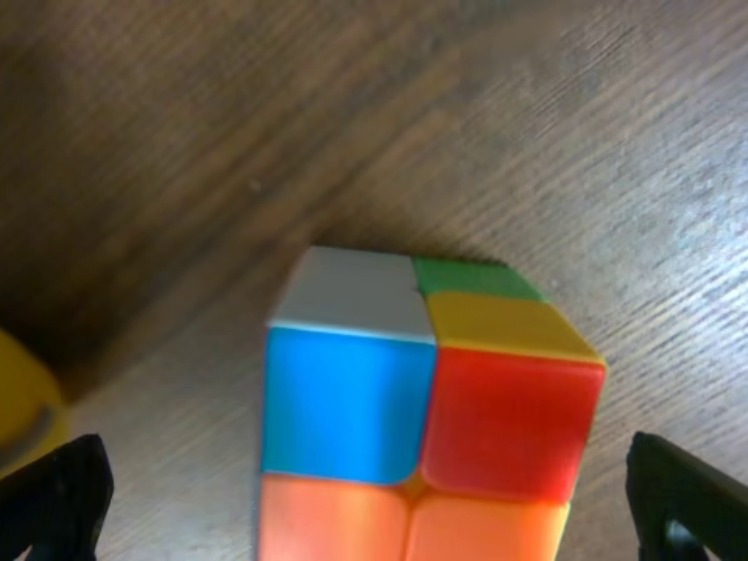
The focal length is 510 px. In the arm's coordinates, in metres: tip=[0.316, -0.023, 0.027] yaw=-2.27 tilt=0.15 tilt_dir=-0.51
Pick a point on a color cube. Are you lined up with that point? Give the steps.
Color cube: at (433, 373)
Where the gripper would land: (354, 464)
Offset right in the image ≈ 0.012 m
Offset up in the image ≈ 0.026 m
Image right, in the arm's axes = (cos(yaw), sin(yaw)) = (cos(-2.27), sin(-2.27)) = (-0.644, -0.765)
Image up, in the arm's axes = (-sin(yaw), cos(yaw)) = (0.765, -0.644)
Move = offset right × image right + offset up × image up = 0.012 × (-0.644, -0.765) + 0.026 × (0.765, -0.644) = (0.012, -0.026) m
Target = tip + move = (0.316, -0.023) + (0.012, -0.026) = (0.328, -0.049) m
Length of the move = √(0.012² + (-0.026)²) = 0.029 m
Lined up (within 0.02 m)? 0.029 ≥ 0.02, so no
